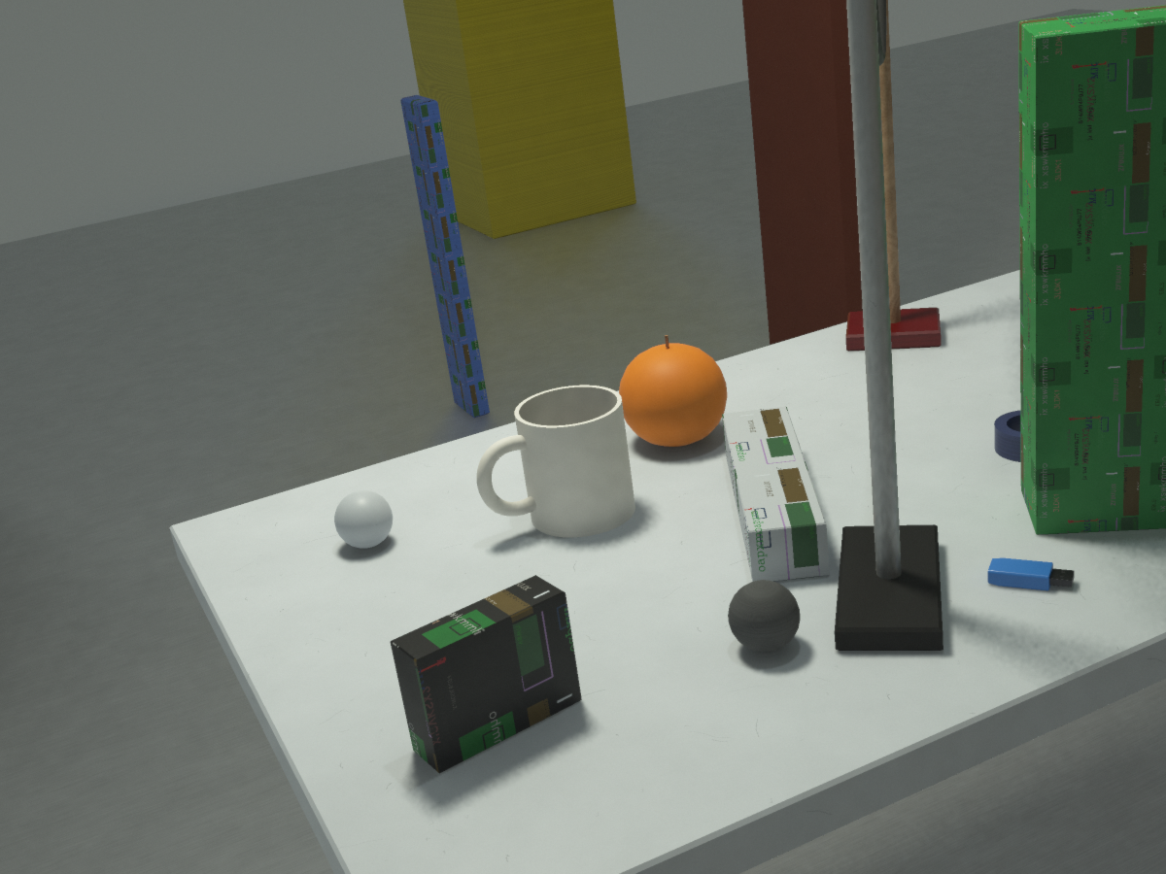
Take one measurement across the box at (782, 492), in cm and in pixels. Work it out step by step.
True size ≈ 5.1 cm
Opposite edges: (735, 503), (813, 486)
Size in pixels = √((813 - 735)² + (503 - 486)²) = 80 px
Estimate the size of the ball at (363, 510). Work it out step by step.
True size ≈ 3.9 cm
Opposite edges: (363, 490), (363, 548)
Size in pixels = 548 - 490 = 58 px
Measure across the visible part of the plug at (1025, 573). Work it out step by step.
True size ≈ 4.7 cm
Opposite edges: (988, 570), (1073, 578)
Size in pixels = √((1073 - 988)² + (578 - 570)²) = 85 px
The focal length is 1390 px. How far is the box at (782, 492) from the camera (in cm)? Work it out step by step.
Distance = focal length · true size / size in pixels = 1390 · 5.1 / 80 = 88.6 cm
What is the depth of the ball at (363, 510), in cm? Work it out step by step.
Distance = focal length · true size / size in pixels = 1390 · 3.9 / 58 = 93.5 cm
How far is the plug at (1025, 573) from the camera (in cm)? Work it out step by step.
Distance = focal length · true size / size in pixels = 1390 · 4.7 / 85 = 76.9 cm
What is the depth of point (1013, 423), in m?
0.978
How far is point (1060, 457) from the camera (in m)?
0.835
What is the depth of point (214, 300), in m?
3.838
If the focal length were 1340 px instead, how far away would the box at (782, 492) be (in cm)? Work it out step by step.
Distance = focal length · true size / size in pixels = 1340 · 5.1 / 80 = 85.4 cm
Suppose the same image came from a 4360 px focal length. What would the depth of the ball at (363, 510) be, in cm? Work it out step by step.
Distance = focal length · true size / size in pixels = 4360 · 3.9 / 58 = 293.2 cm
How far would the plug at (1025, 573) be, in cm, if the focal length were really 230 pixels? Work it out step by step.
Distance = focal length · true size / size in pixels = 230 · 4.7 / 85 = 12.7 cm
